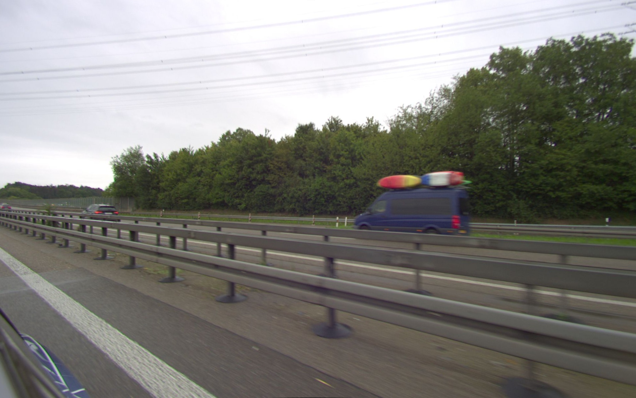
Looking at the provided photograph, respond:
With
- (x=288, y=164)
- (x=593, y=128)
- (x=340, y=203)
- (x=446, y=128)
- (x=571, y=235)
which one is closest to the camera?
(x=571, y=235)

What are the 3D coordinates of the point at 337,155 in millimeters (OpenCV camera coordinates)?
(3202, -5485, 43461)

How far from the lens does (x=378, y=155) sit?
130 feet

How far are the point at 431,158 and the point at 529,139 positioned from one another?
8.40 meters

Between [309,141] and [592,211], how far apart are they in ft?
113

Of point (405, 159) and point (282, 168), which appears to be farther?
point (282, 168)

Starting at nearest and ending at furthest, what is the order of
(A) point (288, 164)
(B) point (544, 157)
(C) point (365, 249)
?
1. (C) point (365, 249)
2. (B) point (544, 157)
3. (A) point (288, 164)

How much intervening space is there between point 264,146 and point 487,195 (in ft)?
134

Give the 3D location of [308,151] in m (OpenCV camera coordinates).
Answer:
(-0.62, -6.29, 45.97)

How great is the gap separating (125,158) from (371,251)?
76378mm

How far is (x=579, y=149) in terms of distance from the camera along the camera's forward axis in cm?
2759

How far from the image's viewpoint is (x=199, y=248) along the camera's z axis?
468 inches

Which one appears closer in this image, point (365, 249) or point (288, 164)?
point (365, 249)

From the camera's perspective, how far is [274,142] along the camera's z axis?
59.1m

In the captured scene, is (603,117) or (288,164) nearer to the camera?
(603,117)

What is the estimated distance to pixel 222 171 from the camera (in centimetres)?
5137

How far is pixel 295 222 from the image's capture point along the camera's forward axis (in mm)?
43597

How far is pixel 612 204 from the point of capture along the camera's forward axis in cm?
2712

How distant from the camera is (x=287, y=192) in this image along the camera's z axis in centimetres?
4656

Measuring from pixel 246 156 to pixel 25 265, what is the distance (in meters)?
44.7

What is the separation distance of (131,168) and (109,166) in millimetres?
5592

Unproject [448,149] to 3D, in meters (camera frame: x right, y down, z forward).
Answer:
(13.47, -4.72, 32.98)

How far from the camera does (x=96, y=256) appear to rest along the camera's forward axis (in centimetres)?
966
